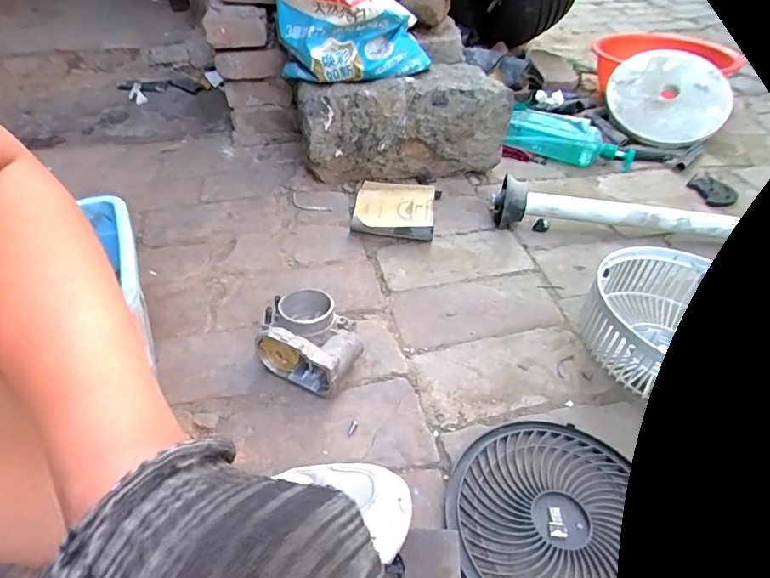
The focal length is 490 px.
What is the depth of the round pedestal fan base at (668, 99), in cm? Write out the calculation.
Opposite edges: (604, 98), (733, 98)
Physical size ≈ 27.8 cm
Apparent size = 733 − 604 = 129 px
Distance = focal length × physical size ÷ apparent size = 490 × 27.8 ÷ 129 = 105.6 cm
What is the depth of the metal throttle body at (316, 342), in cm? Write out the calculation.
Opposite edges: (265, 308), (352, 367)
Physical size ≈ 12.8 cm
Apparent size = √((352 − 265)² + (367 − 308)²) = 105 px
Distance = focal length × physical size ÷ apparent size = 490 × 12.8 ÷ 105 = 59.7 cm
